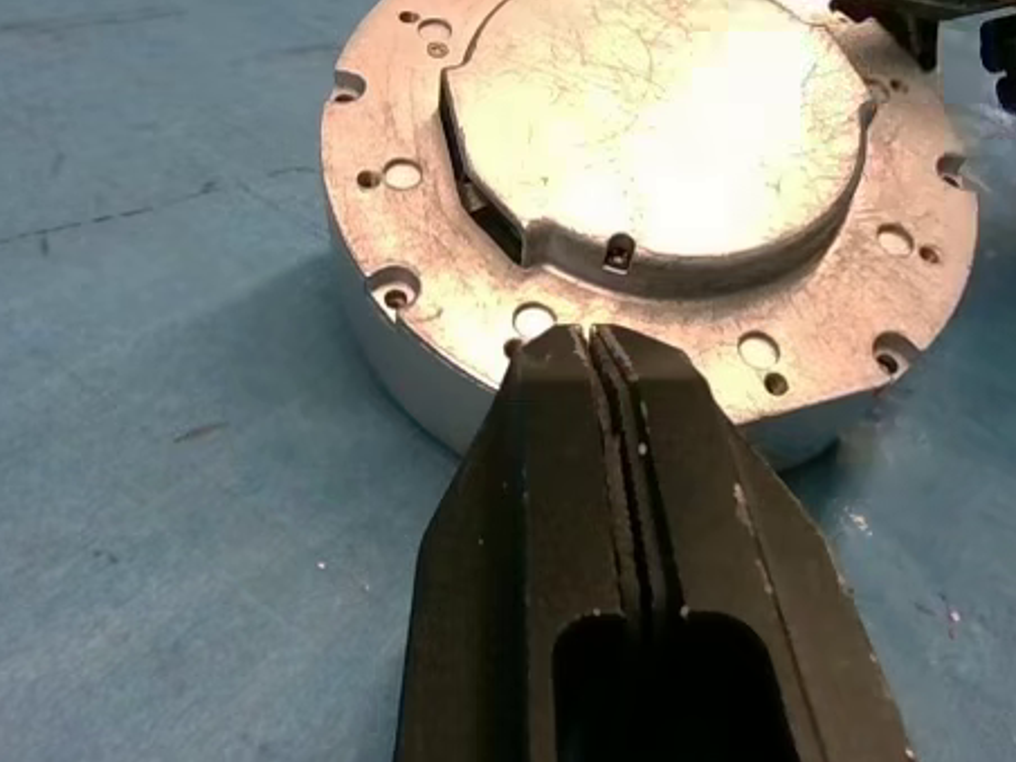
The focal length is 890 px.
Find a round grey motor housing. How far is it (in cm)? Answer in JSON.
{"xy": [466, 363], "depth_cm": 10.7}
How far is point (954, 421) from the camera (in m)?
0.155
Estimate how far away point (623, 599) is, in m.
0.062
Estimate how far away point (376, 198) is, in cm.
11.9
